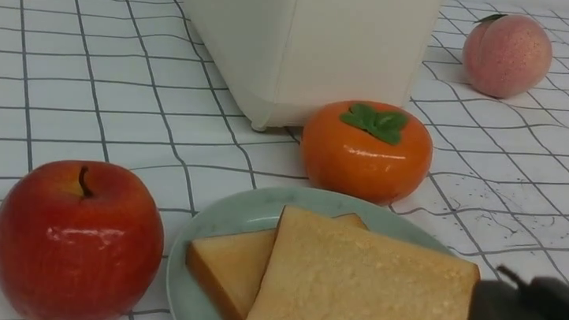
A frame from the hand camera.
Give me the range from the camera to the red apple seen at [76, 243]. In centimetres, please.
Approx. 30.1 cm
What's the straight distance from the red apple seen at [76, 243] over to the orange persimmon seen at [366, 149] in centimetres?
Approx. 21.3 cm
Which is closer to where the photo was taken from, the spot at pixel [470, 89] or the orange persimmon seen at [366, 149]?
The orange persimmon seen at [366, 149]
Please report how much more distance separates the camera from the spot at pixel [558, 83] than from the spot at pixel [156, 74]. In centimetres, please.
Approx. 22.5 cm
